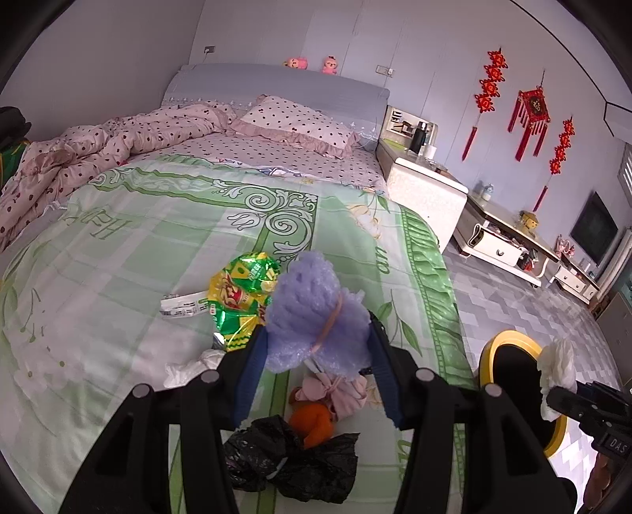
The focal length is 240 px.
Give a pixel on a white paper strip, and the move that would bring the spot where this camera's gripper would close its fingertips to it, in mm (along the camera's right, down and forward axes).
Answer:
(184,307), offset (-172, 14, 152)

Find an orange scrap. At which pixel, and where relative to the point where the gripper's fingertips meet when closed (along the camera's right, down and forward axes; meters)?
(312, 421), offset (-0.003, 0.106, 0.063)

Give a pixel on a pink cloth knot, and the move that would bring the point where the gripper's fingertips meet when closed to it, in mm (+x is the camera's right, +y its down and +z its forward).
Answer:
(340, 392), offset (25, 89, 93)

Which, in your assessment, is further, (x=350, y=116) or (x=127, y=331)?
(x=350, y=116)

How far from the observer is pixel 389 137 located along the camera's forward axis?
5.571 feet

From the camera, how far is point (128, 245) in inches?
14.00

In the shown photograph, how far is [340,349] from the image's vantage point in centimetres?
11.1

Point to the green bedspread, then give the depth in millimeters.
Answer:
(119,257), 329 millimeters

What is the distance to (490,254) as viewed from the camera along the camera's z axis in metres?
1.698

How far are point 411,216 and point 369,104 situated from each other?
1.582m

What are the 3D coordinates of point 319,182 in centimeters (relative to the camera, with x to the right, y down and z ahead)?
(1.0, -22.9, 60.9)

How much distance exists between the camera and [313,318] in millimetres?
113

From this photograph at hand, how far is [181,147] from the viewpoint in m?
0.999

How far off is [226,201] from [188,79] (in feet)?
6.968

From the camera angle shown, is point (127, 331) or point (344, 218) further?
point (344, 218)

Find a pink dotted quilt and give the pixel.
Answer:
(99, 146)

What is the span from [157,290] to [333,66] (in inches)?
87.54

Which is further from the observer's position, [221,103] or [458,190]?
[221,103]

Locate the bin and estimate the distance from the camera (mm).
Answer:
(510,352), 349 mm

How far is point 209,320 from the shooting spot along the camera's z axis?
302 millimetres

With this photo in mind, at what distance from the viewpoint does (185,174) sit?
544mm

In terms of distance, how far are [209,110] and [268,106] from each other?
40.9 centimetres

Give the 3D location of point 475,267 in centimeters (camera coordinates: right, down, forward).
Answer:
(135.7, -2.1, 175.1)
